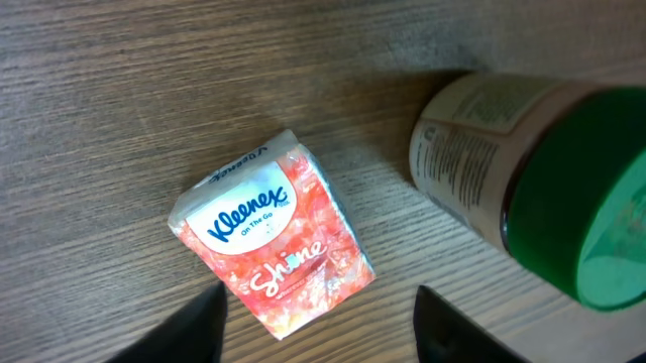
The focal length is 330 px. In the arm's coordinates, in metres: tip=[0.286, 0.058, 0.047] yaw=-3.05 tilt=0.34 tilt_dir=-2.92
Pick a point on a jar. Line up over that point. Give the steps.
Jar: pixel (528, 154)
Spot straight below the gripper: (290, 241)
Error right in the image ≈ 0.066 m
Error up in the image ≈ 0.038 m
Image right, in the arm's axes = (cos(yaw), sin(yaw)) = (cos(-3.05), sin(-3.05)) = (-0.996, -0.091)
Image up, in the arm's axes = (-sin(yaw), cos(yaw)) = (0.091, -0.996)
Move = error right × image right + error up × image up = 0.066 × (-0.996, -0.091) + 0.038 × (0.091, -0.996) = (-0.062, -0.044) m
Target = tip + move = (0.286, 0.058) + (-0.062, -0.044) = (0.224, 0.014) m
Distance to move = √((-0.062)² + (-0.044)²) = 0.076 m
Already lined up (within 0.02 m)? 0.076 ≥ 0.02, so no
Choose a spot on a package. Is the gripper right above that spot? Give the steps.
Package: pixel (258, 220)
Spot straight below the gripper: (290, 241)
Error right in the image ≈ -0.011 m
Error up in the image ≈ 0.011 m
Image right, in the arm's axes = (cos(yaw), sin(yaw)) = (cos(-3.05), sin(-3.05)) = (-0.996, -0.091)
Image up, in the arm's axes = (-sin(yaw), cos(yaw)) = (0.091, -0.996)
Move = error right × image right + error up × image up = -0.011 × (-0.996, -0.091) + 0.011 × (0.091, -0.996) = (0.012, -0.010) m
Target = tip + move = (0.286, 0.058) + (0.012, -0.010) = (0.298, 0.048) m
Distance to move = √(0.012² + (-0.010)²) = 0.016 m
Lined up (within 0.02 m)? 0.016 < 0.02, so yes
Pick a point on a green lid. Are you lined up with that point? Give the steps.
Green lid: pixel (577, 208)
Spot straight below the gripper: (290, 241)
Error right in the image ≈ 0.065 m
Error up in the image ≈ 0.029 m
Image right, in the arm's axes = (cos(yaw), sin(yaw)) = (cos(-3.05), sin(-3.05)) = (-0.996, -0.091)
Image up, in the arm's axes = (-sin(yaw), cos(yaw)) = (0.091, -0.996)
Move = error right × image right + error up × image up = 0.065 × (-0.996, -0.091) + 0.029 × (0.091, -0.996) = (-0.062, -0.035) m
Target = tip + move = (0.286, 0.058) + (-0.062, -0.035) = (0.224, 0.023) m
Distance to move = √((-0.062)² + (-0.035)²) = 0.071 m
Lined up (within 0.02 m)? 0.071 ≥ 0.02, so no
